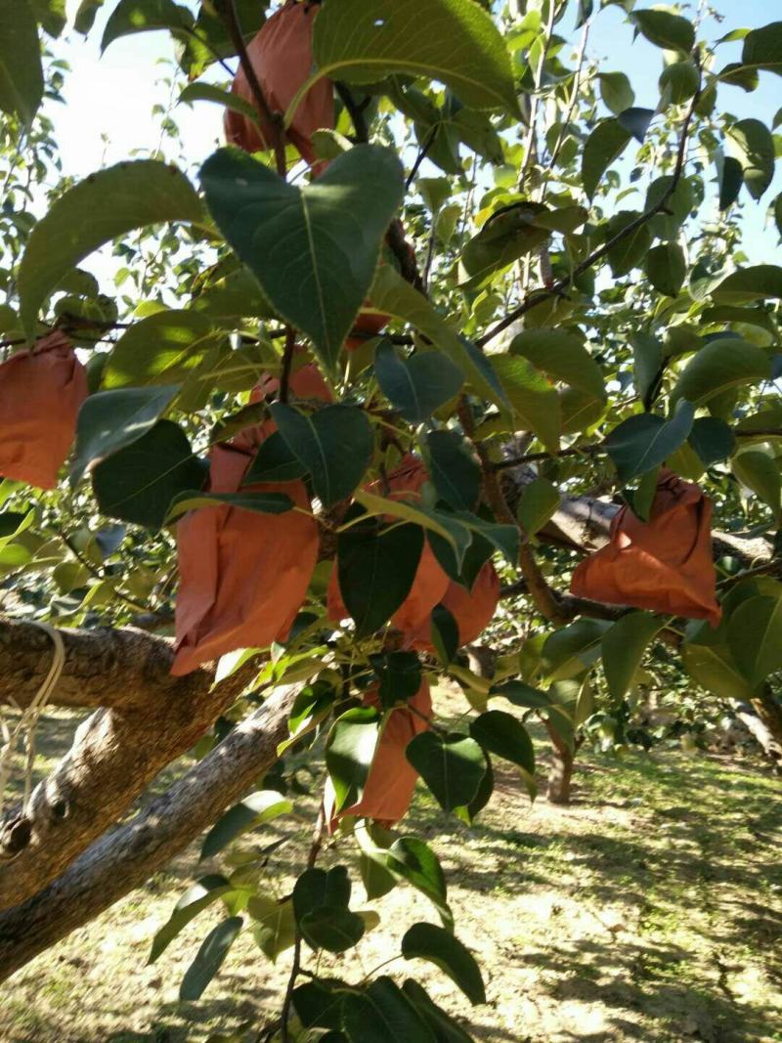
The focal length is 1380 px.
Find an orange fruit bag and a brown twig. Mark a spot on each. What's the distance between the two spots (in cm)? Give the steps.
Orange fruit bag: pixel (239, 564), depth ~ 88.7 cm
Brown twig: pixel (607, 245), depth ~ 122.9 cm
Difference across the image ~ 39.9 cm
Depth difference = 122.9 - 88.7 = 34.2 cm
Straight-line distance = sqrt(difference across the image**2 + depth difference**2) = sqrt(39.9**2 + 34.2**2) = 52.6 cm
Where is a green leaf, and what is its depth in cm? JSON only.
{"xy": [308, 234], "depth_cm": 67.9}
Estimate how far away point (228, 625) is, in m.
0.880
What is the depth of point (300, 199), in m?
0.691
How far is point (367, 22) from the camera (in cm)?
82.3
